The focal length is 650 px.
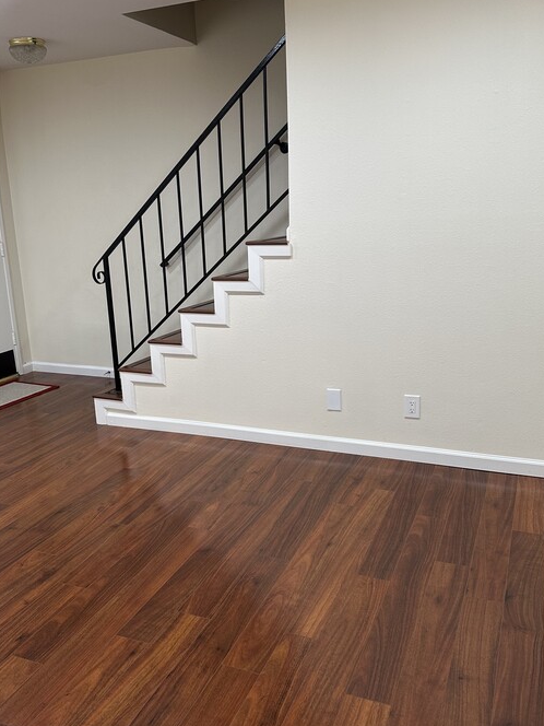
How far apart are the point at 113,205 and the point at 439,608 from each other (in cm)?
405

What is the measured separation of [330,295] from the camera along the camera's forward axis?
3580 millimetres

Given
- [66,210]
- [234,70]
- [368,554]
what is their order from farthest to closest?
[66,210]
[234,70]
[368,554]

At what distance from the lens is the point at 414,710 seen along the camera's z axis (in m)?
1.87

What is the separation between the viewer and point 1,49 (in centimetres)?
449

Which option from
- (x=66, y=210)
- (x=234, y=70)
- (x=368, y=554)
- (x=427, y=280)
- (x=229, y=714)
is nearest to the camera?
(x=229, y=714)

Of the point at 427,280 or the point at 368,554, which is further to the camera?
the point at 427,280

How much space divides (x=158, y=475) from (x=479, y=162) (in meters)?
2.28

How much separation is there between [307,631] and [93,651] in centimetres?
72

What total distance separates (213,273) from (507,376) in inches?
93.2

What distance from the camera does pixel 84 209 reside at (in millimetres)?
5320

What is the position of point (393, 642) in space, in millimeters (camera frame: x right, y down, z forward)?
(399, 918, 2152)

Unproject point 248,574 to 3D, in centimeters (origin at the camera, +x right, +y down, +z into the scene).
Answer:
(-9, 83, 256)

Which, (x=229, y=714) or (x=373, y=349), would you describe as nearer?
(x=229, y=714)

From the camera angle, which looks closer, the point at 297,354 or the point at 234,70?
the point at 297,354

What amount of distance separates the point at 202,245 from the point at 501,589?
319 centimetres

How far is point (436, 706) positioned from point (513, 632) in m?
0.46

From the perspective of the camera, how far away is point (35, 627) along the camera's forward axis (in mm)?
2272

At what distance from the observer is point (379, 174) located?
11.0 feet

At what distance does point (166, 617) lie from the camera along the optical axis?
231 centimetres

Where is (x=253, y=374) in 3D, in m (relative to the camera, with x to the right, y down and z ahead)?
(-0.11, 0.07, 3.87)

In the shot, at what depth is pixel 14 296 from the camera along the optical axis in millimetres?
5628

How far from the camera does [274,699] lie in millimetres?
1914
